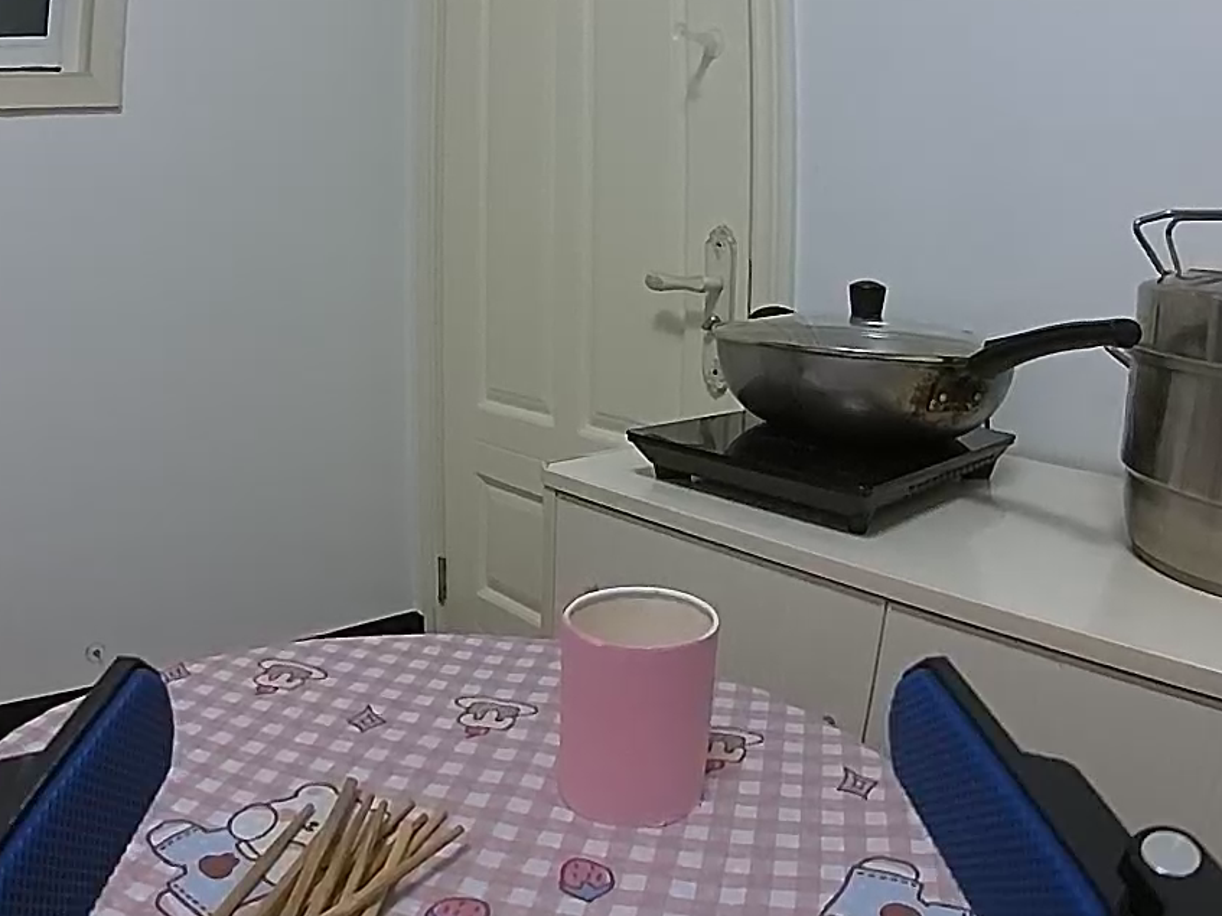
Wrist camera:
1. The steel pot at (864,378) remains still. In the picture, must the pink cup travel down or up to get to it?
Options: down | up
up
2. If the steel pot at (864,378) stays put, which way does the pink cup go to reach it, right or left?
Options: left | right
right
3. The steel pot at (864,378) is the goal; which way does the pink cup move relative to the camera: farther or closer?
Options: closer | farther
farther
4. Would you say the pink cup is narrower than 100 mm?
Options: No | Yes
Yes
